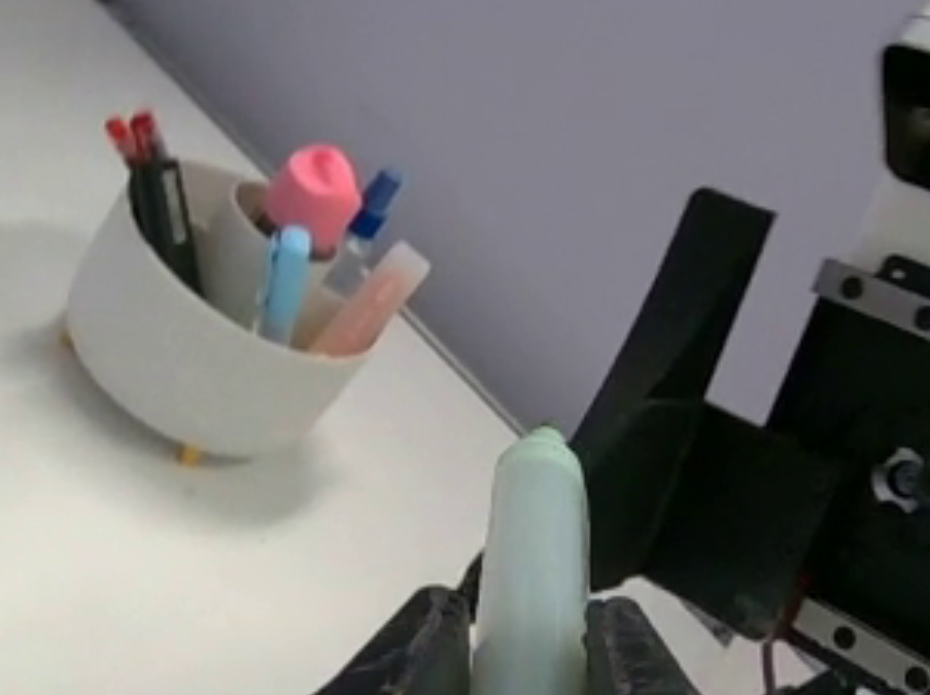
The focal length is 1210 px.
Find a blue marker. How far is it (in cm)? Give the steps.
Pixel: (295, 242)
Edges: (276, 342), (295, 226)
Size in pixels = √((295 − 276)² + (342 − 226)²) = 118 px
Physical size ≈ 5.9 cm
Depth = focal length × physical size / size in pixels = 1210 × 5.9 / 118 = 60.5 cm
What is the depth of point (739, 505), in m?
0.304
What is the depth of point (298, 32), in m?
0.932
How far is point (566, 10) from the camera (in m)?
0.847
